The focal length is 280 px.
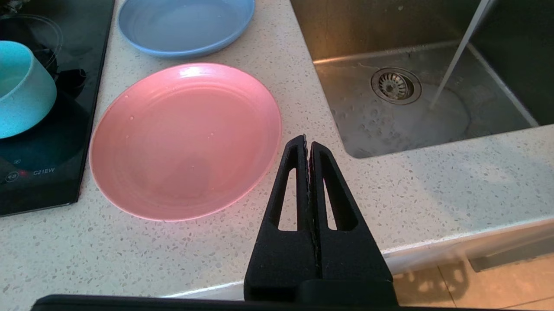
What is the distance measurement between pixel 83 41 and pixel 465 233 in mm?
544

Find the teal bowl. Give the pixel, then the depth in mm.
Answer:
[24,99], 292 mm

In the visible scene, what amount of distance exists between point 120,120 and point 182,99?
0.239 ft

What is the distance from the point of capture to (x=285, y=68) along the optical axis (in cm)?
38.3

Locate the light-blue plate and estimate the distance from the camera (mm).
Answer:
(186,26), 428 mm

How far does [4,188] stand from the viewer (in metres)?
0.29

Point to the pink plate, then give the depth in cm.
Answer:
(186,140), 31.6 cm

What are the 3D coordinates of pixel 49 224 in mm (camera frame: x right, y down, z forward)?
(-227, 65, 275)

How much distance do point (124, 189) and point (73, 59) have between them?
243 mm

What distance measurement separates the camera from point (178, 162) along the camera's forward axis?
0.996 feet

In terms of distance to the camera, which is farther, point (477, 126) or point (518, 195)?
point (477, 126)

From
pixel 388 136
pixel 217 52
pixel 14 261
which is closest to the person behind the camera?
pixel 14 261

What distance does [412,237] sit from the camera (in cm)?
27.1

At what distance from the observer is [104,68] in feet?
1.25

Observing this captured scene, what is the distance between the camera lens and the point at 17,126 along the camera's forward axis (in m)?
0.30

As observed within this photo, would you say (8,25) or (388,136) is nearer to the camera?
(8,25)

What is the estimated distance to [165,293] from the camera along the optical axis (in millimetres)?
242

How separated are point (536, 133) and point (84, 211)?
0.51 metres

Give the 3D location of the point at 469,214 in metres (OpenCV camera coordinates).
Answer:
(0.190, 0.056, 0.283)

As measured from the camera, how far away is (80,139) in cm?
31.8
